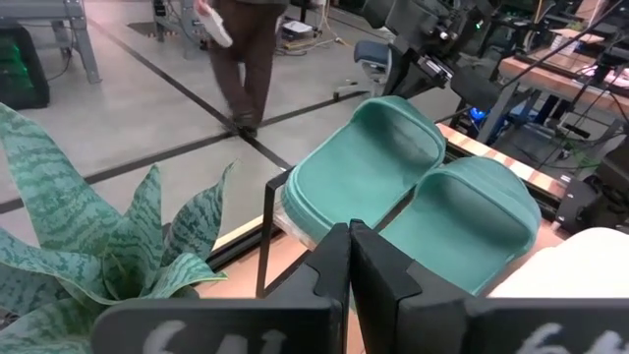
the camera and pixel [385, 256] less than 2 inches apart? no
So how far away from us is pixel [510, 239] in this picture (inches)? ~10.3 inches
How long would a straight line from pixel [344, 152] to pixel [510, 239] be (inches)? ~6.3 inches
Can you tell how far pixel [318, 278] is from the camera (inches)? ~2.6 inches
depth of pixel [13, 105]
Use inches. ~78.3 inches
